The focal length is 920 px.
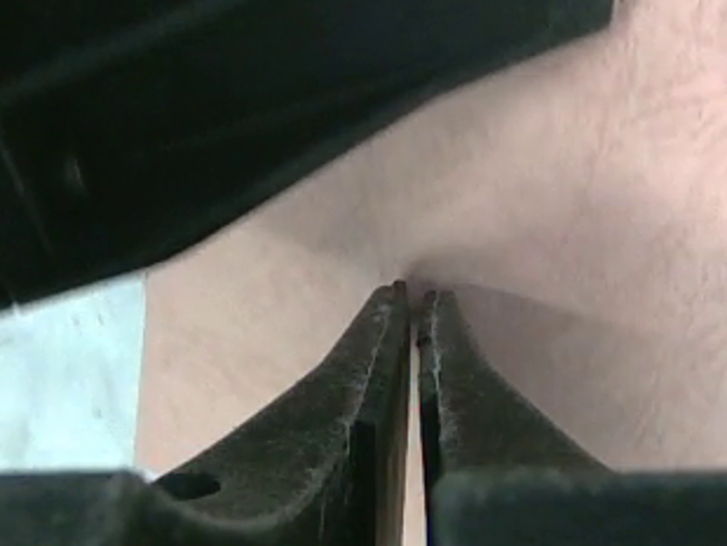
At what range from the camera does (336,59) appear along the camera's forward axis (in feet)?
0.344

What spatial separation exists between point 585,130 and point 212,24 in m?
0.062

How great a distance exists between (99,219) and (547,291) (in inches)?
2.92

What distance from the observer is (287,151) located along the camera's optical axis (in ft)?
0.341

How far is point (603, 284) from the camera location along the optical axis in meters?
0.140

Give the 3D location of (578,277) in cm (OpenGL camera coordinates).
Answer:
(3.3, -0.1, -14.2)

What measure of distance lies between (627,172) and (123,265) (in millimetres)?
75

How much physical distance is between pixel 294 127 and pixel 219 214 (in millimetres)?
14

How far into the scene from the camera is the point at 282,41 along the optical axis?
10.0 cm

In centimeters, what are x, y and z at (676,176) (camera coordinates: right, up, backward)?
(4.6, 1.4, -13.0)

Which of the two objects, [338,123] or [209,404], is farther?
[209,404]

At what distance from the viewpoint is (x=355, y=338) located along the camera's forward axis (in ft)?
0.400

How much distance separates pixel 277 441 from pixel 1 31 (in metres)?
0.045

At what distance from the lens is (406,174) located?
0.147 m

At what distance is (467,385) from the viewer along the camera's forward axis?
102 mm

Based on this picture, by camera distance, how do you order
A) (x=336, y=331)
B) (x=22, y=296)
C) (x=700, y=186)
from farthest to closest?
(x=336, y=331)
(x=700, y=186)
(x=22, y=296)

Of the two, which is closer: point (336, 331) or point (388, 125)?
point (388, 125)

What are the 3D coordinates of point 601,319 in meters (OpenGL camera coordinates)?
(0.037, -0.007, -0.142)

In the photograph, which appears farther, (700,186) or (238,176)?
(700,186)

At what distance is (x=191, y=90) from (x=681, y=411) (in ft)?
0.299

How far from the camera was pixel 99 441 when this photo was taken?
0.195 metres

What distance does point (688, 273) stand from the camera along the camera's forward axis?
5.30 inches

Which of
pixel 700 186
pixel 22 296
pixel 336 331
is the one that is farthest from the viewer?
pixel 336 331
